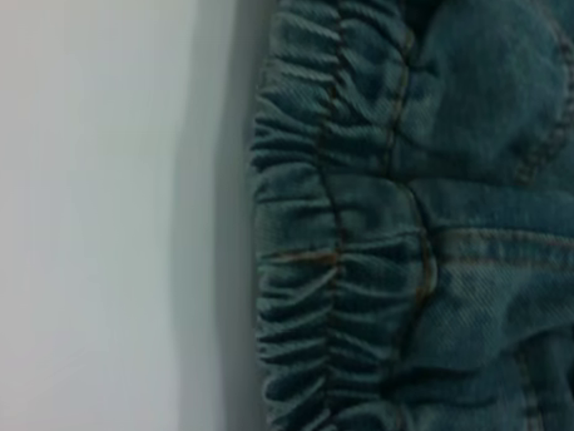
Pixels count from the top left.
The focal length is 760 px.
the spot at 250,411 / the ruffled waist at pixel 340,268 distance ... 4 cm.
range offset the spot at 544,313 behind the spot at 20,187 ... 6 cm.
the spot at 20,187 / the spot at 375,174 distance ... 9 cm.
